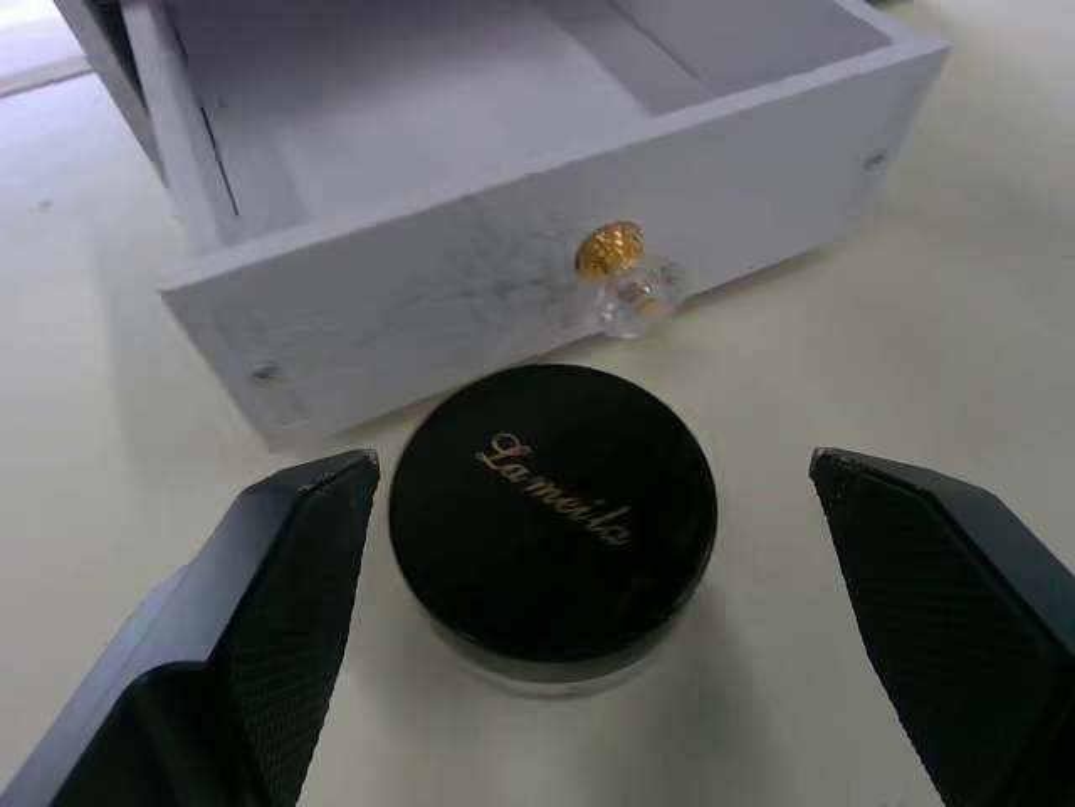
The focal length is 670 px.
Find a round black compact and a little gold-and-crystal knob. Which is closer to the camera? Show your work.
Round black compact: pixel (555, 505), depth ≈ 10.3 cm
Little gold-and-crystal knob: pixel (644, 293), depth ≈ 13.3 cm
Depths: 10.3 < 13.3
Closer to the camera: round black compact
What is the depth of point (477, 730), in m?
0.11
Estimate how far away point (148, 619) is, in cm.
6.0
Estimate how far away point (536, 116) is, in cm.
18.8
